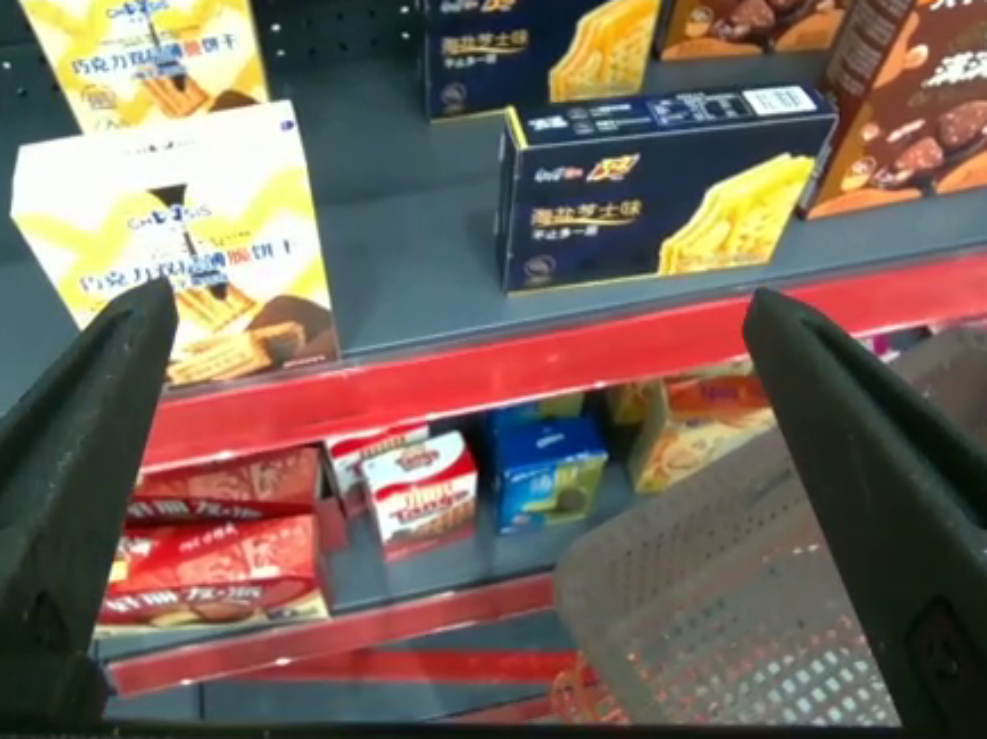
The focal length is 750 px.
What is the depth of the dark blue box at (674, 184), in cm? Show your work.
True size ≈ 16.3 cm
Opposite edges: (502, 201), (814, 171)
Size in pixels = sqrt((814 - 502)^2 + (201 - 171)^2) = 313 px
Depth = focal length * true size / size in pixels = 750 * 16.3 / 313 = 39.1 cm
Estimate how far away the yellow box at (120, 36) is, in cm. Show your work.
True size ≈ 11.3 cm
Opposite edges: (44, 50), (250, 13)
Size in pixels = sqrt((250 - 44)^2 + (50 - 13)^2) = 209 px
Depth = focal length * true size / size in pixels = 750 * 11.3 / 209 = 40.6 cm
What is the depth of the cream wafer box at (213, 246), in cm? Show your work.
True size ≈ 11.1 cm
Opposite edges: (48, 276), (317, 228)
Size in pixels = sqrt((317 - 48)^2 + (276 - 228)^2) = 273 px
Depth = focal length * true size / size in pixels = 750 * 11.1 / 273 = 30.5 cm
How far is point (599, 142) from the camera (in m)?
0.35
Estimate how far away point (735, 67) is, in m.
0.57
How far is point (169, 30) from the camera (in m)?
0.41
